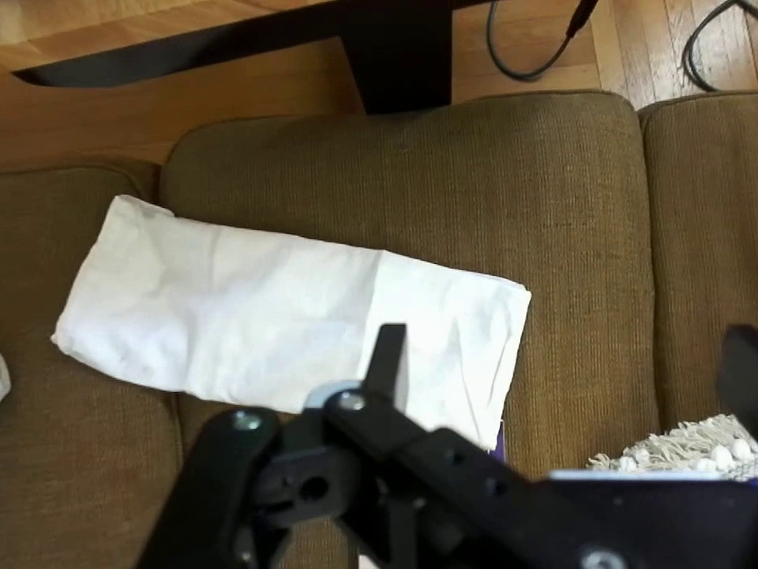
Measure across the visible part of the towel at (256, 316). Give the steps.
Real size ≈ 45.8 cm
Edges: (75, 278), (513, 371)
Apparent size = √((513 − 75)² + (371 − 278)²) = 448 px
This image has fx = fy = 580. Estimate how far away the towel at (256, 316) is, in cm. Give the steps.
Distance from the camera = focal length × real size ÷ apparent size = 580 × 45.8 ÷ 448 = 59.3 cm
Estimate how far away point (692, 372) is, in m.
0.614
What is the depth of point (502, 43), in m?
1.151
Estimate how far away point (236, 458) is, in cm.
9.7
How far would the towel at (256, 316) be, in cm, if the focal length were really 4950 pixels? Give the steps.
Distance from the camera = focal length × real size ÷ apparent size = 4950 × 45.8 ÷ 448 = 506.0 cm
